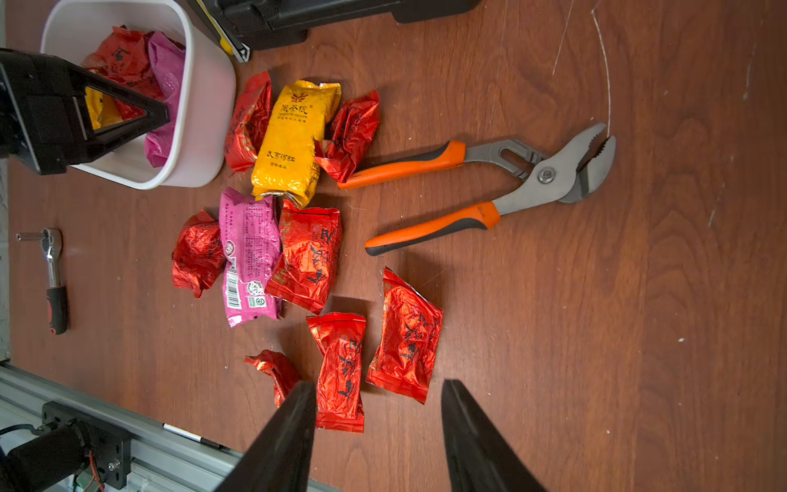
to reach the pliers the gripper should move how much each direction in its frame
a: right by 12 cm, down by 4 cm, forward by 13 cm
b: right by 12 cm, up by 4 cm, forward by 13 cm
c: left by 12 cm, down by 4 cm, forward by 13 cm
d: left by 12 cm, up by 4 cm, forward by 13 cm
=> b
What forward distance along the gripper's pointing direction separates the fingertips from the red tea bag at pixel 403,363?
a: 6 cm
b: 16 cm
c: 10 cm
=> c
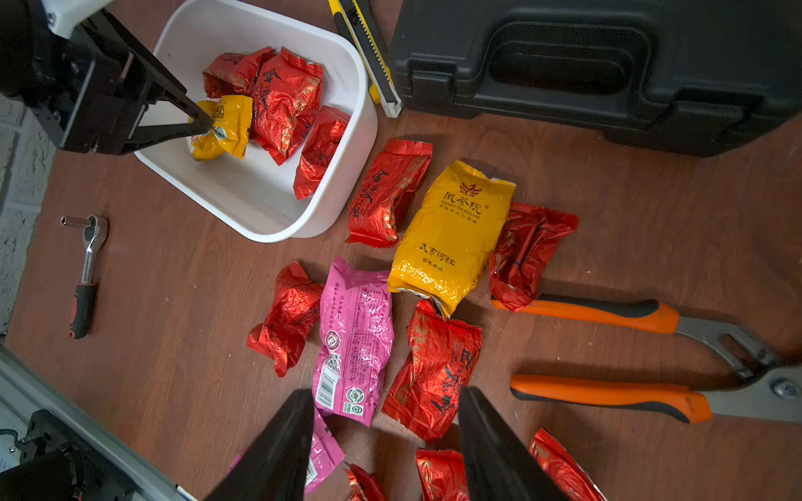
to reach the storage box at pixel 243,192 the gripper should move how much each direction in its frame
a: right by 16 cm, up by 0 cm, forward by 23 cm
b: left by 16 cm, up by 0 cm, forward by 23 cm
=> b
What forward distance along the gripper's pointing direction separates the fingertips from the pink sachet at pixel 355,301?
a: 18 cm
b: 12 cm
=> b
